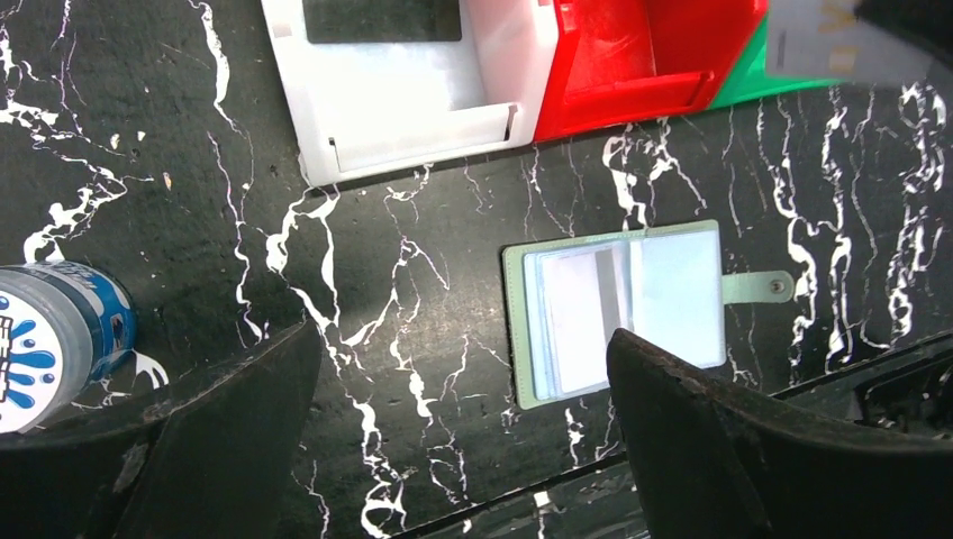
Q: If the white VIP card at (x=825, y=45) were nudged away from the picture's centre line, which way would it travel, right or left?
A: Right
Q: If the two vertical halves of the frame changed places, would the white VIP card at (x=825, y=45) be found to the right of the centre line?
A: No
Q: Turning the photo upside down by flipping it top to bottom, on which side would the blue-and-white container at (x=67, y=320) appear, left or right?
A: Left
